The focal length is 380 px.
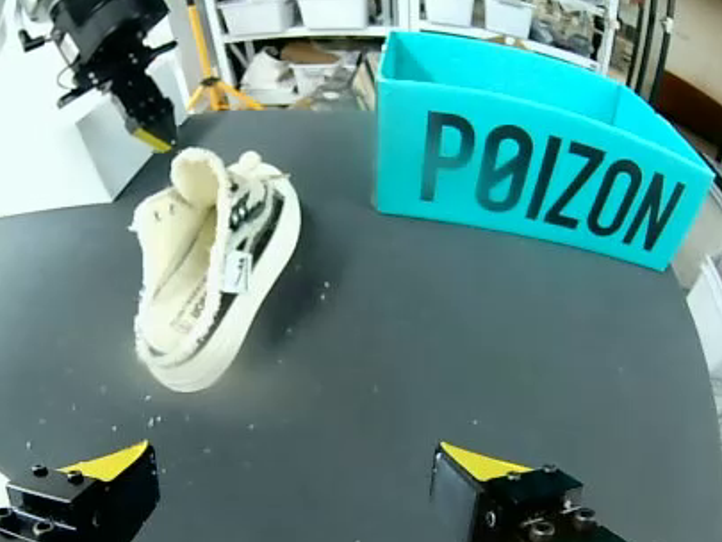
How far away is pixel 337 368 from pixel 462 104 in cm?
25.6

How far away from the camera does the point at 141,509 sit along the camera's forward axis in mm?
79

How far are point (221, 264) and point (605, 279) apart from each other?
15.67 inches

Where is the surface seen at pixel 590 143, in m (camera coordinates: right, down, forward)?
(0.229, -0.129, 0.305)

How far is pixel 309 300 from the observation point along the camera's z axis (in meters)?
0.33

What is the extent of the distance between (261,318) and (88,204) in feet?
1.25

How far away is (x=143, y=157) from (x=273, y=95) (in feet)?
6.85

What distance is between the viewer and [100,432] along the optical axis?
23.2 centimetres

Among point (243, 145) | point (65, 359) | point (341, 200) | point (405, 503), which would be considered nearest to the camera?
point (405, 503)

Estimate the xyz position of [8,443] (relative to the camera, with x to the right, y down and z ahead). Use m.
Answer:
(-0.325, 0.153, 0.206)

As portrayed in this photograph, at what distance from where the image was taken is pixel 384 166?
1.242 ft

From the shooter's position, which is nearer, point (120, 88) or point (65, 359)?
point (120, 88)

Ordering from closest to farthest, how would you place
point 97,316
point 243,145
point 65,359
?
point 65,359 → point 97,316 → point 243,145

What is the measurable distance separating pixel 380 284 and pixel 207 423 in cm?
19.4

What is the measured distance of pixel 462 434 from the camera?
0.25 meters

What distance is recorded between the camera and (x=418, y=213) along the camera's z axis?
1.351ft

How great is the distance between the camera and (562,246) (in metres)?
0.40

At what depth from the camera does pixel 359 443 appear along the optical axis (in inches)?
9.68

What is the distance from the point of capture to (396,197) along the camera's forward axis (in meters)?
0.40

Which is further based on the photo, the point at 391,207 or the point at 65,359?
the point at 391,207

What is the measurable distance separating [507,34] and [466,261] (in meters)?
2.01

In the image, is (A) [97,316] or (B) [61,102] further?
(A) [97,316]

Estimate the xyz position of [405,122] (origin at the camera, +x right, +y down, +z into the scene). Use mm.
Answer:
(46, -141, 337)
